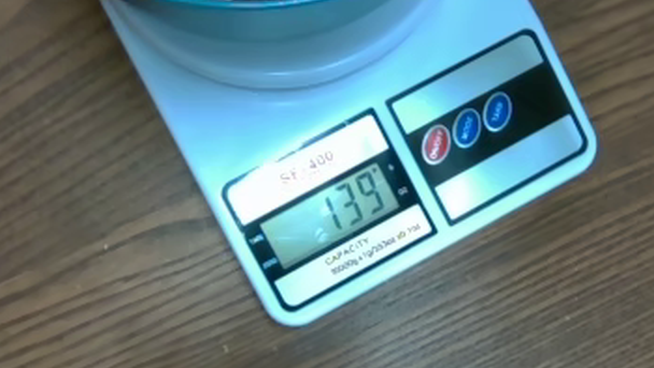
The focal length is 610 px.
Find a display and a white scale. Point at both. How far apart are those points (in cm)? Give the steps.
Display: pixel (352, 202), depth ≈ 23.7 cm
White scale: pixel (369, 137), depth ≈ 23.7 cm
Difference in the image plane ≈ 2.6 cm
Depth difference = 23.7 - 23.7 = 0.0 cm
Straight-line distance = √(difference in the image plane² + depth difference²) = √(2.6² + 0.0²) = 2.6 cm
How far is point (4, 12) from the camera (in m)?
0.26
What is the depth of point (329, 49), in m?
0.22
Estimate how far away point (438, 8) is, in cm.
24.0
